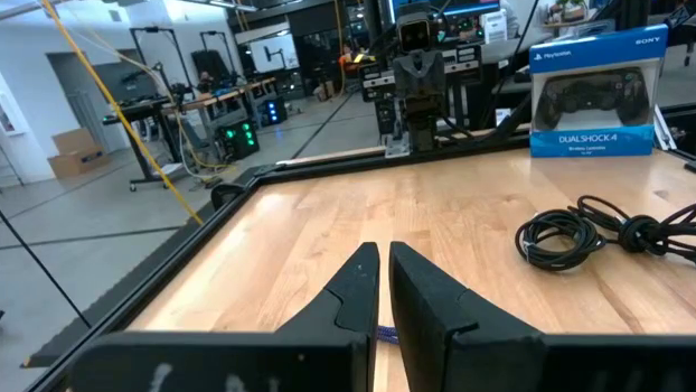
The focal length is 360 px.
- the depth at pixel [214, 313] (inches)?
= 15.9
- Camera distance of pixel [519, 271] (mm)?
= 365
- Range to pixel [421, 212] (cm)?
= 53.4
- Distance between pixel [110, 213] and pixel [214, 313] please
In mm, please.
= 4152
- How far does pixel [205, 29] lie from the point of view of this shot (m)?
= 5.767
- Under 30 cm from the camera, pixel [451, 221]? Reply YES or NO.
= NO
